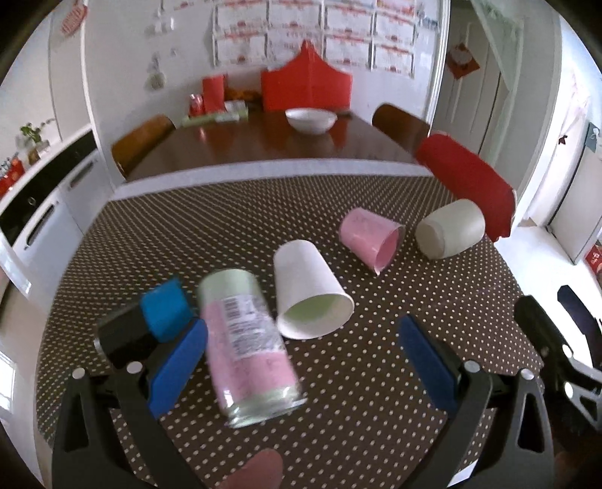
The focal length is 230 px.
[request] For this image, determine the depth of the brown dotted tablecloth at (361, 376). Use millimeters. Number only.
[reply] 203
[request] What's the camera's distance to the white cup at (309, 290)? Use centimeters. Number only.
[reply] 19.4
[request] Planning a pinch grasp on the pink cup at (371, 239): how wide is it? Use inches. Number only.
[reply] 2.4
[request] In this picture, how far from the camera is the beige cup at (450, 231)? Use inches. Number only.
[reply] 10.6
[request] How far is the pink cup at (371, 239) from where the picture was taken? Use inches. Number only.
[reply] 10.4
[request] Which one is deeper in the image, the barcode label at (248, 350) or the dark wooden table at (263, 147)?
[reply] dark wooden table
